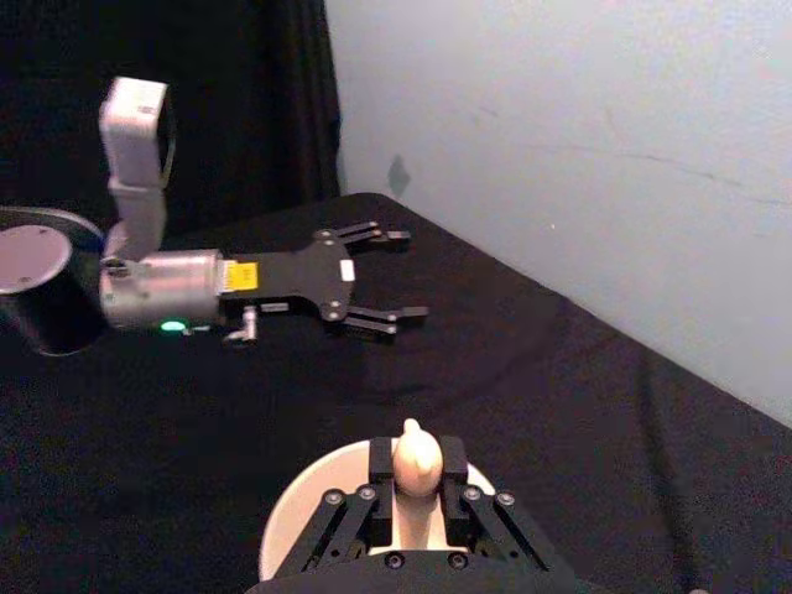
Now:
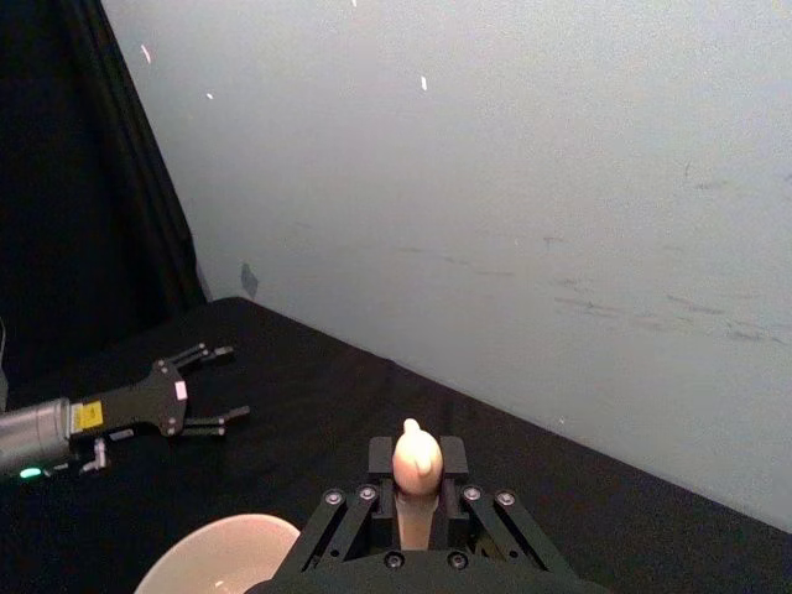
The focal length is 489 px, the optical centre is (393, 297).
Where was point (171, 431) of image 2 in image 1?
[333, 316]
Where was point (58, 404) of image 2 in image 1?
[212, 255]
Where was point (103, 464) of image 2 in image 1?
[252, 336]
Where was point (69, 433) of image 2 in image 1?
[220, 292]
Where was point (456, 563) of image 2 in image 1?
on the gripper
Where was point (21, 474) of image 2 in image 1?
[163, 326]
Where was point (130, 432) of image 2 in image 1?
[285, 307]
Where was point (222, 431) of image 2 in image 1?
[392, 329]
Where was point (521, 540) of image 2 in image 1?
on the gripper
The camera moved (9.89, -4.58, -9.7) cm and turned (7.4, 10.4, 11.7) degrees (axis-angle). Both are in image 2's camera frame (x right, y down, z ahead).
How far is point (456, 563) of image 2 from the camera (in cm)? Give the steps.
In image 1: it moves with the camera, so can't triangulate
Depth by eye ≈ 9.9 cm
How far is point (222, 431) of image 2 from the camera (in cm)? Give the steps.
In image 1: (392, 329)
Lens distortion: small
Corrected for the turn = (392, 329) rotated by (-7.4, -10.4, -11.7) degrees = (315, 403)
Disparity in x = 315 − 222 = 93 px
Pixels from centre = 315 − 393 = -78 px
Depth = (focal length × move right − pixels from centre × move ahead) ÷ disparity = (489 × 9.89 − (-78) × (-9.7)) ÷ 93 = (4836.21 − 756.6) ÷ 93 = 4079.61 ÷ 93 = 43.9 cm
